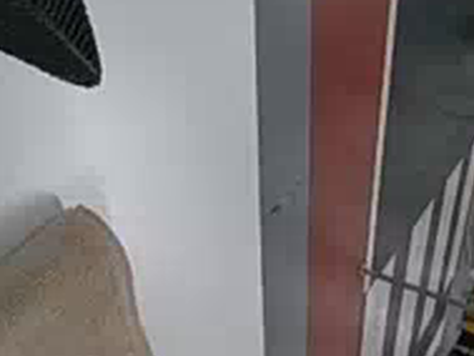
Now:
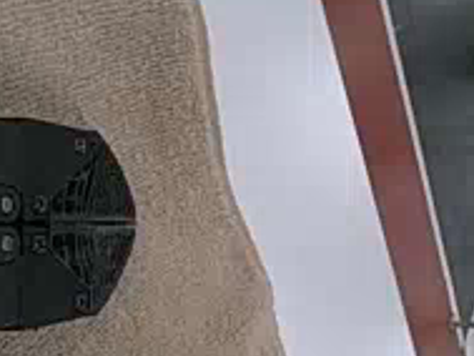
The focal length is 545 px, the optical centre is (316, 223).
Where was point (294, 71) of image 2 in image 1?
[209, 82]
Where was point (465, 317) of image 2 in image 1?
[377, 267]
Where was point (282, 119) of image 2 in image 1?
[185, 120]
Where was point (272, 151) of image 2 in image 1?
[168, 146]
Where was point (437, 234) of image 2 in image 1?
[376, 185]
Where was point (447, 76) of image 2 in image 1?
[439, 37]
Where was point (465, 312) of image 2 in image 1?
[378, 263]
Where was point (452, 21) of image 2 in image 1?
out of view
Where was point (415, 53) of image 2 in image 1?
[413, 6]
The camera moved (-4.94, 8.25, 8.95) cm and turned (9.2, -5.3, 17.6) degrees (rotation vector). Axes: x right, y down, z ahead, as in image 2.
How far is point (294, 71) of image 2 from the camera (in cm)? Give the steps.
In image 1: (209, 82)
Lens distortion: small
With the camera's turn undone = (209, 82) rotated by (-9.2, 5.3, -17.6) degrees = (239, 202)
Parallax in y = 202 − 71 = 131 px
Pixels from centre = 202 − 223 = -21 px
Depth = (focal length × move down − pixels from centre × move ahead) / parallax = (545 × 8.25 − (-21) × 8.95) / 131 = (4496.25 − (-187.95)) / 131 = 4684.2 / 131 = 35.8 cm
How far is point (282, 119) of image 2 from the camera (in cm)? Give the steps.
In image 1: (185, 120)
Lens distortion: small
With the camera's turn undone = (185, 120) rotated by (-9.2, 5.3, -17.6) degrees = (227, 244)
Parallax in y = 244 − 119 = 125 px
Pixels from centre = 244 − 223 = 21 px
Depth = (focal length × move down − pixels from centre × move ahead) / parallax = (545 × 8.25 − 21 × 8.95) / 125 = (4496.25 − 187.95) / 125 = 4308.3 / 125 = 34.5 cm
